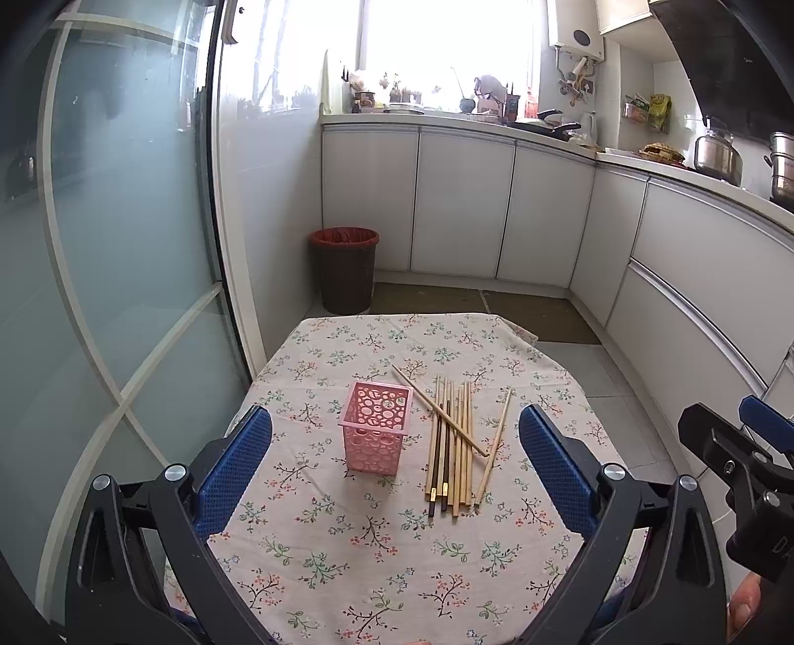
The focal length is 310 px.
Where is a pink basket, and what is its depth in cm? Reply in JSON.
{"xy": [376, 415], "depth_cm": 40.1}
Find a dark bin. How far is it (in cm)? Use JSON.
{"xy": [343, 254], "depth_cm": 105.1}
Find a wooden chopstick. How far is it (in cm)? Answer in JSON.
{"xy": [497, 437], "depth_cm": 42.0}
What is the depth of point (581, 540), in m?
0.267
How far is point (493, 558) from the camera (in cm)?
26.7
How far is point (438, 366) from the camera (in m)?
0.565
